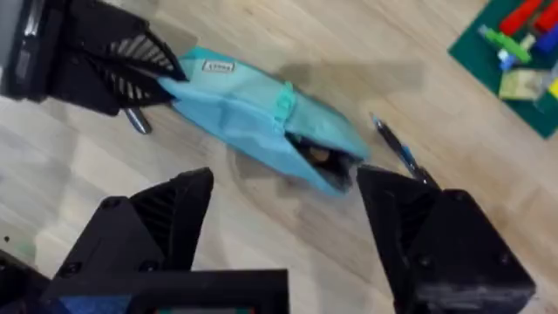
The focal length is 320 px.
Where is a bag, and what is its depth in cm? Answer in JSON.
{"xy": [248, 108], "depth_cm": 28.6}
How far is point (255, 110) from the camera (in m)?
0.286
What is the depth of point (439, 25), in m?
0.361
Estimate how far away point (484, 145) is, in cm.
38.3
